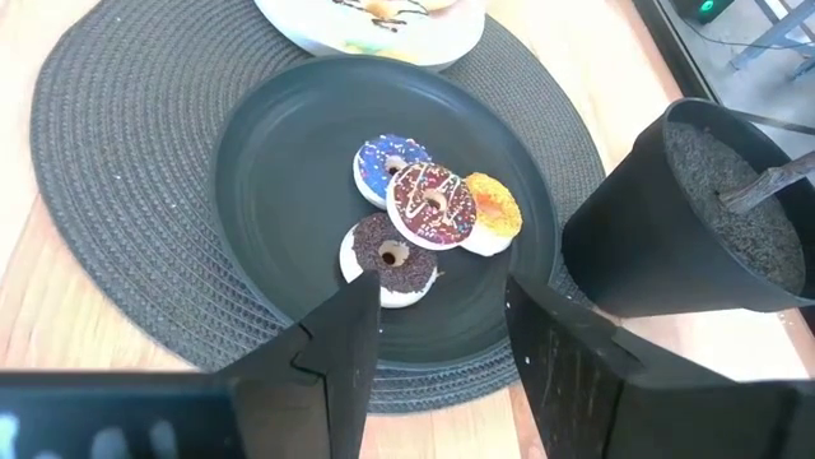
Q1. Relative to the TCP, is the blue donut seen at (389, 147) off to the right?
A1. no

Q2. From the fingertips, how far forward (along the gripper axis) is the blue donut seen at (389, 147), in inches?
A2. 6.0 in

